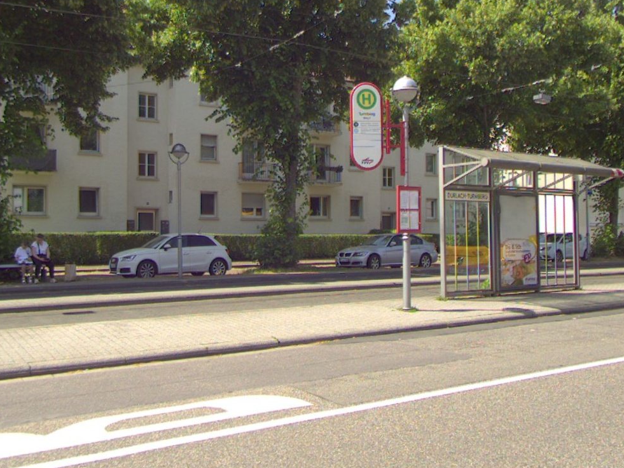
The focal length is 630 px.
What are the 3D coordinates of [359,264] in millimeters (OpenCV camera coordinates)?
(1659, 1034, 23048)

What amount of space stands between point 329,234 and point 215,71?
43.0ft

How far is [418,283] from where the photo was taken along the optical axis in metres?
15.4

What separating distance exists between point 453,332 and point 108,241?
19617mm

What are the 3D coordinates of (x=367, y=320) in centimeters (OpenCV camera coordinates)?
(77, 118, 913)

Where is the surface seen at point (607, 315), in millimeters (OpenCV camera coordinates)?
(4592, 1213, 10572)

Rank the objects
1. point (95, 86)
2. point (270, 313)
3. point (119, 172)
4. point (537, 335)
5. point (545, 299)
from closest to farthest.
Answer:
point (537, 335) → point (270, 313) → point (545, 299) → point (95, 86) → point (119, 172)

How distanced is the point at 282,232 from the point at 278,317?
1317 centimetres

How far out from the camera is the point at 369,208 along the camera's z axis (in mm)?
39754

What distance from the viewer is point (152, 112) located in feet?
104

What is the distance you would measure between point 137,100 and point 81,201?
6.09 m

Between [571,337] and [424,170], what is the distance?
34.8 m

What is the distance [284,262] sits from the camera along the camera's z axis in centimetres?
2182

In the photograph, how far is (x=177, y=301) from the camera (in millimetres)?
11586

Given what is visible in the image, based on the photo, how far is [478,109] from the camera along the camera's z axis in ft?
90.7

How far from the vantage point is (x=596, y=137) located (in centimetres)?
3448

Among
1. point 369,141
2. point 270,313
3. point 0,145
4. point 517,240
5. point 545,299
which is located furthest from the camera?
point 0,145

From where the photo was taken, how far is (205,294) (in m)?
12.3

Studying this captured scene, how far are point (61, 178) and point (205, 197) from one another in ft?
26.5

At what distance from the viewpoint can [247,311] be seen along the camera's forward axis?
945 cm

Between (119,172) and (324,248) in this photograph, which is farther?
(324,248)

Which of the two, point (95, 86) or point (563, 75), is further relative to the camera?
point (563, 75)

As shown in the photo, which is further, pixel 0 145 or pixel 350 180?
pixel 350 180
